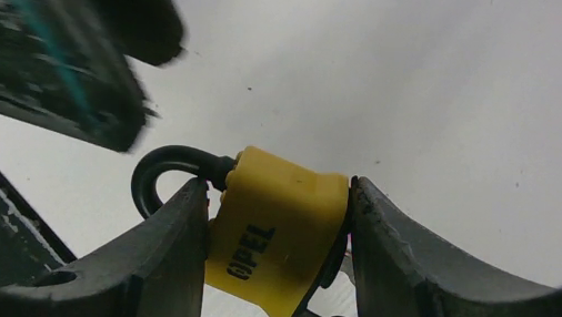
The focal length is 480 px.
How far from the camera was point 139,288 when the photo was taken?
0.240 feet

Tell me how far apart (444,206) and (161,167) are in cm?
19.9

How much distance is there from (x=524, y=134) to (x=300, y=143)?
137mm

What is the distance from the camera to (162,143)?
303mm

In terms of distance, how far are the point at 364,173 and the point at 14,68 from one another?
0.757 feet

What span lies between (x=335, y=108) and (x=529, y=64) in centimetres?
12.4

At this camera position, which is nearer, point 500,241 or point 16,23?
point 16,23

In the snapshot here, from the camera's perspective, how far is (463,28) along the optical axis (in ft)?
0.98

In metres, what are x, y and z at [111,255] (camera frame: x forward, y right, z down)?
(0.088, -0.031, 0.017)

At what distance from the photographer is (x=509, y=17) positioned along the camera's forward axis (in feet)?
0.98

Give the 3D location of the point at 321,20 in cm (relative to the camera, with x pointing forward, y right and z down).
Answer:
(30.4, 2.6, -8.9)

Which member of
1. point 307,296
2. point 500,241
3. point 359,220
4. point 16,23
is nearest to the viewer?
point 16,23

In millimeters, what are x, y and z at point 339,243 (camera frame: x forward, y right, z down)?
(137, 16, 24)

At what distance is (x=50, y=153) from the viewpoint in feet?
1.01

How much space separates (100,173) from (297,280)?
20.2cm

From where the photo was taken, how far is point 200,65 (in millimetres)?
306

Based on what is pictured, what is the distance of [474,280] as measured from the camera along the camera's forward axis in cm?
7.3

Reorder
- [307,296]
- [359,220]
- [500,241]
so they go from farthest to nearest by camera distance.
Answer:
[500,241], [307,296], [359,220]

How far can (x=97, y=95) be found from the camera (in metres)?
0.09

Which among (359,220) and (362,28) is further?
(362,28)

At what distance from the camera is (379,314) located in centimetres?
10.1

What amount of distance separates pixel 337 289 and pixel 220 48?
0.546 ft

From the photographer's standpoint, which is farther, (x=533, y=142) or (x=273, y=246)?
(x=533, y=142)
